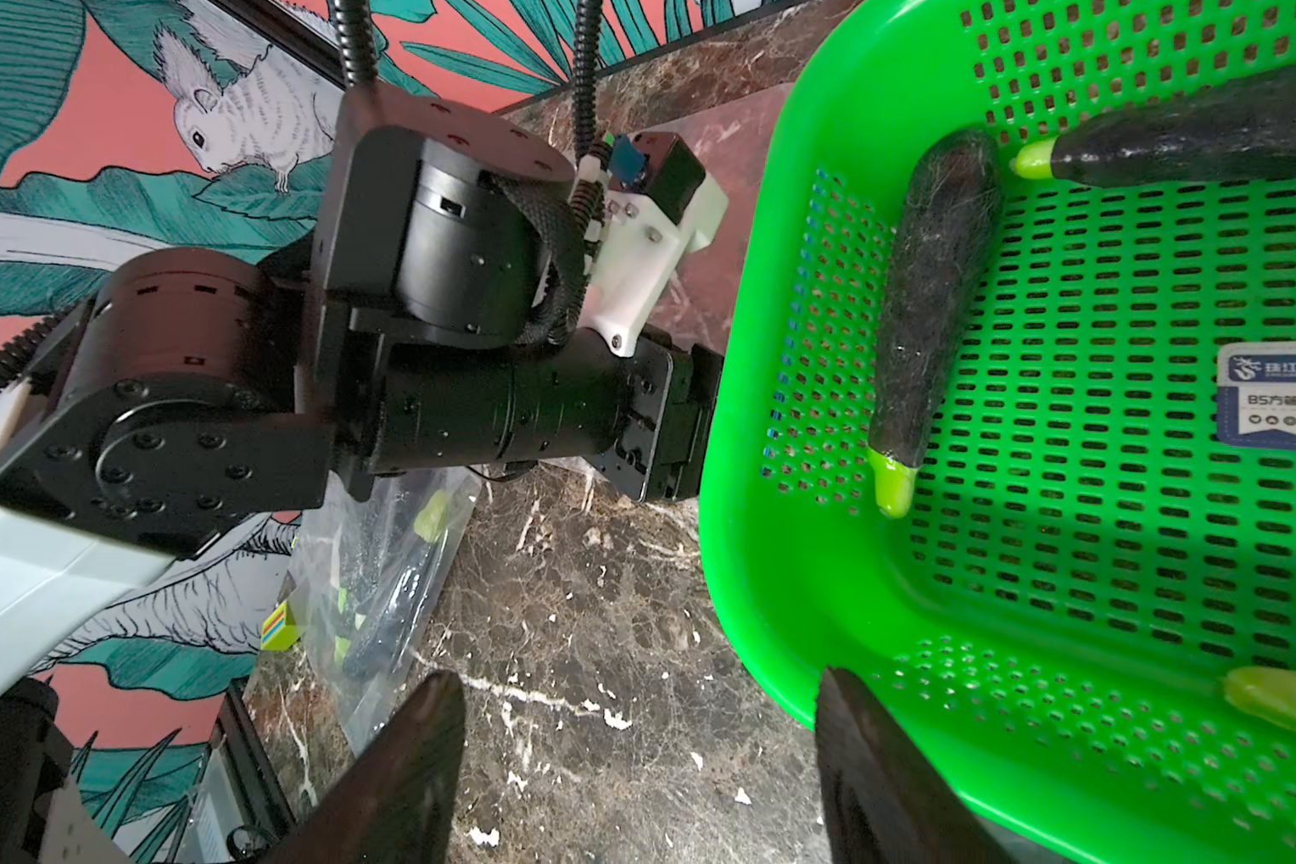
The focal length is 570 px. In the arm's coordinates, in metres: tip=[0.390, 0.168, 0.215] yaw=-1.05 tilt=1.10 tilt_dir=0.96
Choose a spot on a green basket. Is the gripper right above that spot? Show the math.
Green basket: pixel (1107, 558)
Going straight down, the gripper lands at: (896, 691)
Error right in the picture ≈ 0.064 m
Error up in the picture ≈ 0.042 m
Picture right, in the arm's axes = (cos(yaw), sin(yaw)) = (cos(-1.05), sin(-1.05)) = (0.498, -0.867)
Picture up, in the arm's axes = (-sin(yaw), cos(yaw)) = (0.867, 0.498)
Move = error right * picture right + error up * picture up = 0.064 * (0.498, -0.867) + 0.042 * (0.867, 0.498) = (0.068, -0.035) m
Goal = tip + move = (0.390, 0.168) + (0.068, -0.035) = (0.458, 0.133) m
Length of the move = sqrt(0.068^2 + (-0.035)^2) = 0.076 m
Lined up (within 0.02 m)? 0.076 >= 0.02, so no
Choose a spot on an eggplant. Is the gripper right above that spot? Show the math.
Eggplant: pixel (954, 197)
Going straight down, the gripper lands at: (896, 691)
Error right in the picture ≈ 0.054 m
Error up in the picture ≈ 0.178 m
Picture right, in the arm's axes = (cos(yaw), sin(yaw)) = (cos(-1.05), sin(-1.05)) = (0.498, -0.867)
Picture up, in the arm's axes = (-sin(yaw), cos(yaw)) = (0.867, 0.498)
Move = error right * picture right + error up * picture up = 0.054 * (0.498, -0.867) + 0.178 * (0.867, 0.498) = (0.181, 0.042) m
Goal = tip + move = (0.390, 0.168) + (0.181, 0.042) = (0.571, 0.210) m
Length of the move = sqrt(0.181^2 + 0.042^2) = 0.186 m
Lined up (within 0.02 m)? 0.186 >= 0.02, so no
